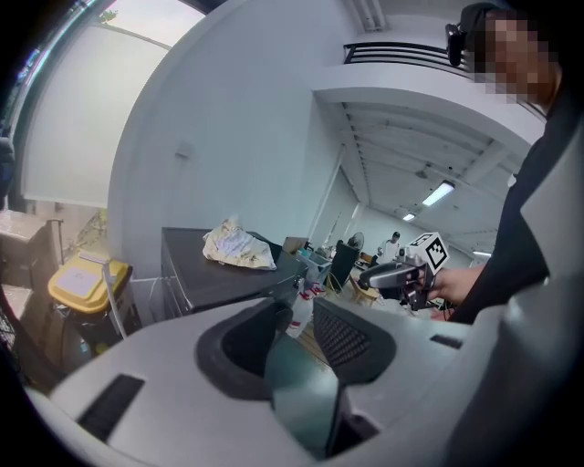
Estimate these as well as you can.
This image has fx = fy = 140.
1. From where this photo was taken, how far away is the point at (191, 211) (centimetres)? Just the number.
78.7
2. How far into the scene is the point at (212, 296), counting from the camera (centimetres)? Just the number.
30.7
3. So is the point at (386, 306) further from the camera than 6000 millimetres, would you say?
No
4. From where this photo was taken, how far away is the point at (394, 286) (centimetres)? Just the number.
22.6
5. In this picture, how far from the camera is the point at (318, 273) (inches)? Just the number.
68.7
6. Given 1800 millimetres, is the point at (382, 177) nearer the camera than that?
No
